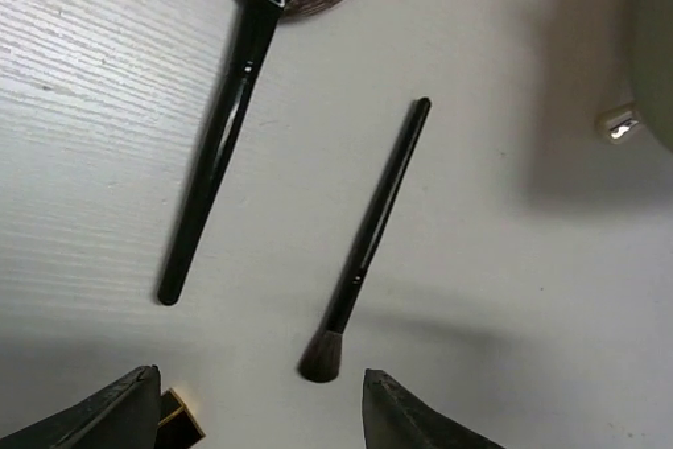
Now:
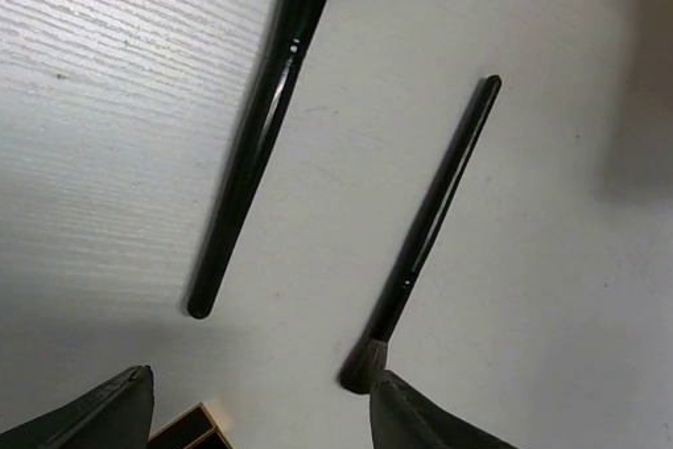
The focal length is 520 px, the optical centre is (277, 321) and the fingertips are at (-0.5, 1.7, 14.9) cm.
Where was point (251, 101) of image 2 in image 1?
[212, 114]
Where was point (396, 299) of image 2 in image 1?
[348, 293]
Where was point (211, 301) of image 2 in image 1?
[179, 289]
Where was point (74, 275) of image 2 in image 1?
[54, 265]
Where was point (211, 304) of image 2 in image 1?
[179, 292]
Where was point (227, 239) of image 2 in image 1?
[192, 233]
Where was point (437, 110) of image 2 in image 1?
[376, 126]
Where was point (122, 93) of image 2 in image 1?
[99, 103]
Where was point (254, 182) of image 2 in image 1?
[215, 183]
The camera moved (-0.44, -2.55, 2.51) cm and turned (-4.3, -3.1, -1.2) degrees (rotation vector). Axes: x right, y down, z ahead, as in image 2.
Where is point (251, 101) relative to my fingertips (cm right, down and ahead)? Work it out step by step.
In image 1: (212, 114)
Lens distortion: small
With the camera's turn undone = (212, 114) rotated by (4.3, 3.1, 1.2) degrees = (244, 67)
Shift in y = 67 − 101 = -34 px
Pixels from centre = 67 − 321 = -254 px
Depth = (focal length × move down − pixels from centre × move ahead) ÷ shift = (520 × (-2.55) − (-254) × 2.51) ÷ (-34) = (-1326 − (-637.54)) ÷ (-34) = -688.46 ÷ (-34) = 20.2 cm
Right of the camera = (x − centre x) × depth ÷ focal length = (251 − 277) × 20.2 ÷ 520 = -1.0 cm
Down from the camera = (y − centre y) × depth ÷ focal length = (101 − 321) × 20.2 ÷ 520 = -8.5 cm
From the fingertips = (right, down, depth) − fingertips = (-1.0, -8.5, 20.2) − (-0.5, 1.7, 14.9) = (-0.5, -10.2, 5.3) cm
Between the fingers? no
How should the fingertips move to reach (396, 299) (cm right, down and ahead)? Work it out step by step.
In image 1: (348, 293)
Lens distortion: small
With the camera's turn undone = (348, 293) rotated by (4.3, 3.1, 1.2) degrees = (378, 255)
Shift in y = 255 − 299 = -44 px
Pixels from centre = 255 − 321 = -66 px
Depth = (focal length × move down − pixels from centre × move ahead) ÷ shift = (520 × (-2.55) − (-66) × 2.51) ÷ (-44) = (-1326 − (-165.66)) ÷ (-44) = -1160.34 ÷ (-44) = 26.4 cm
Right of the camera = (x − centre x) × depth ÷ focal length = (396 − 277) × 26.4 ÷ 520 = 6.0 cm
Down from the camera = (y − centre y) × depth ÷ focal length = (299 − 321) × 26.4 ÷ 520 = -1.1 cm
From the fingertips = (right, down, depth) − fingertips = (6.0, -1.1, 26.4) − (-0.5, 1.7, 14.9) = (6.5, -2.8, 11.5) cm
Between the fingers? no
